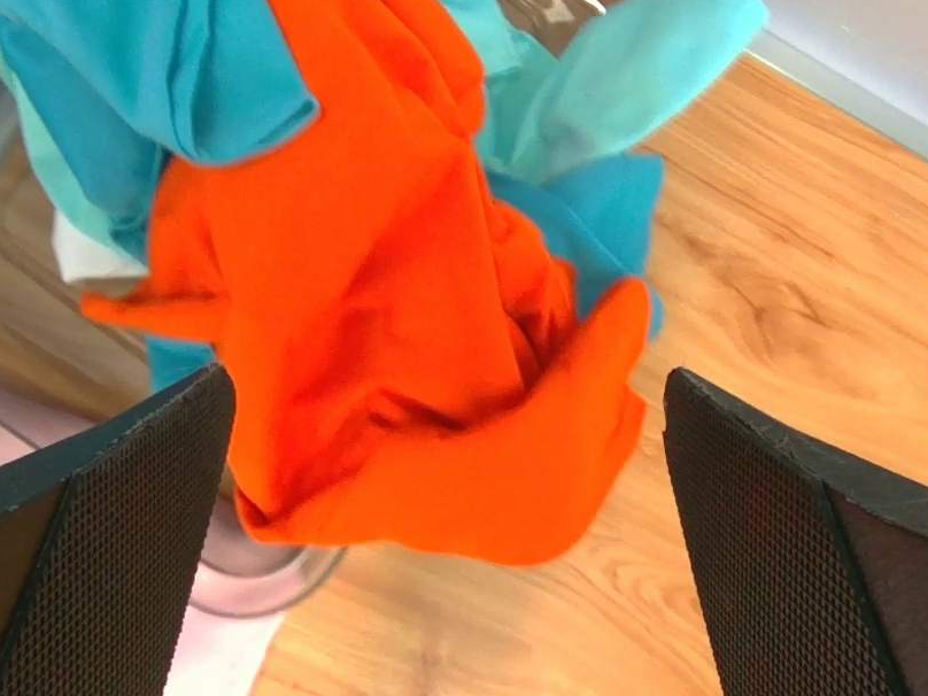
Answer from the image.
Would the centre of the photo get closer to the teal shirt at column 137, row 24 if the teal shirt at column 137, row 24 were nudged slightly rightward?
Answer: yes
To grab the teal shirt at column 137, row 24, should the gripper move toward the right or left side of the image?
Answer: left
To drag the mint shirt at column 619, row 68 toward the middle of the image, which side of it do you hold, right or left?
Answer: left
